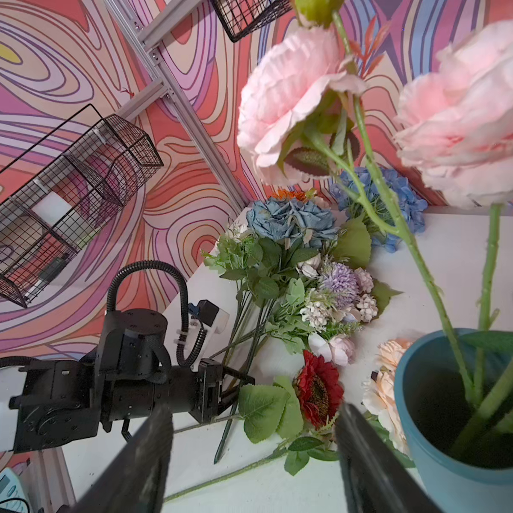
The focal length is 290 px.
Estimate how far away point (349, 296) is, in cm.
41.5
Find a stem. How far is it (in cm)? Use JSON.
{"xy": [276, 455], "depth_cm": 36.3}
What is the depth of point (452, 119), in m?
0.106
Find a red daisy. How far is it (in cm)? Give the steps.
Location: (319, 387)
Endpoints: (311, 422), (326, 362)
Apparent span = sqrt((326 - 311)^2 + (422 - 362)^2) = 62 px
True span ≈ 7.3 cm
Distance from the camera = focal length * true span / apparent span = 290 * 7.3 / 62 = 34.1 cm
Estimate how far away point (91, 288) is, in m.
0.687
